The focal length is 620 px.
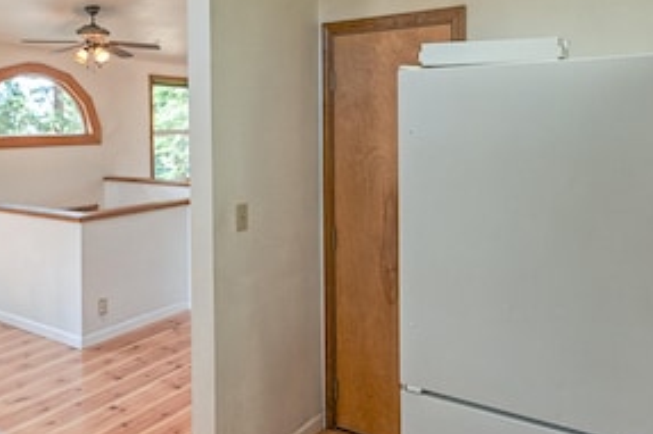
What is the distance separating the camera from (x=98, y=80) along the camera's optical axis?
676 cm

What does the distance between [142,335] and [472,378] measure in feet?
10.1

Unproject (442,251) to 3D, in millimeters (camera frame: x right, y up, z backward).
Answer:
(327, -86, -1819)

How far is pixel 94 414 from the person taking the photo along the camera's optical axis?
3.24m

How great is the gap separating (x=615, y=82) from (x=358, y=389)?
192 centimetres

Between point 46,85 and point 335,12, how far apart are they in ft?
15.7

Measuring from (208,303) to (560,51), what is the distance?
57.6 inches

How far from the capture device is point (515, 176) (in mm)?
1665

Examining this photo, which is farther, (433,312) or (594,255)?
(433,312)

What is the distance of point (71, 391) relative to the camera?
3.49 m

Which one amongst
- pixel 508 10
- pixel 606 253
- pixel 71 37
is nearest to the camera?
pixel 606 253

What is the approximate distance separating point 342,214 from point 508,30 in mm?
1077

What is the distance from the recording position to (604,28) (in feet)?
7.31

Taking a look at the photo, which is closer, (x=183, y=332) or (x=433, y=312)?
(x=433, y=312)

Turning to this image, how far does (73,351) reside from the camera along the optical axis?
13.4ft

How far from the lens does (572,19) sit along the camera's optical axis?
228 centimetres

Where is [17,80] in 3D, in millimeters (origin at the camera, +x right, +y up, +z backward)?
(-3162, 1403, -6051)

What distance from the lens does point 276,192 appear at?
2605 millimetres

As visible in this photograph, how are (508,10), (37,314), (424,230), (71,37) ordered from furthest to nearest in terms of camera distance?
(71,37) → (37,314) → (508,10) → (424,230)

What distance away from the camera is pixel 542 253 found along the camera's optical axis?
5.43 ft

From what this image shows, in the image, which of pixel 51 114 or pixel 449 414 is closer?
pixel 449 414

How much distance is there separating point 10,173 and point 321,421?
451 cm

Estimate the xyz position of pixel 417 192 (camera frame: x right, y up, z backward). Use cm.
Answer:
(26, 8, -185)
